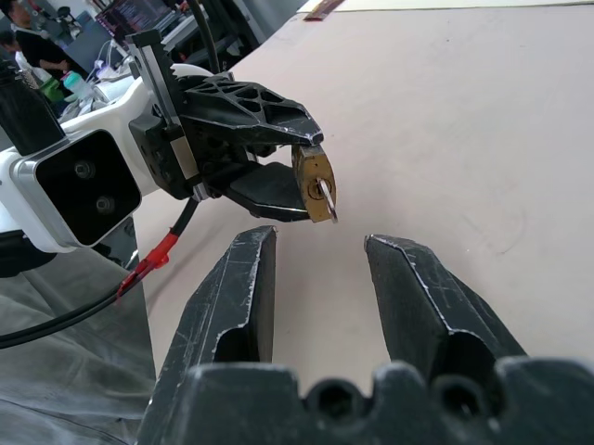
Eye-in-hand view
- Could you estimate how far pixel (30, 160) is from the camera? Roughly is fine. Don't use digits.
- Fourteen centimetres.
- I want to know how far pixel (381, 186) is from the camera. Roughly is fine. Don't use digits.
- Twenty-five centimetres.
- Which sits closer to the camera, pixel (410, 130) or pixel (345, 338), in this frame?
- Pixel (345, 338).
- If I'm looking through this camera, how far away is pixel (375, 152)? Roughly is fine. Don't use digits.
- Twenty-eight centimetres.
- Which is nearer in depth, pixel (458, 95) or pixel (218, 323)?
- Pixel (218, 323).
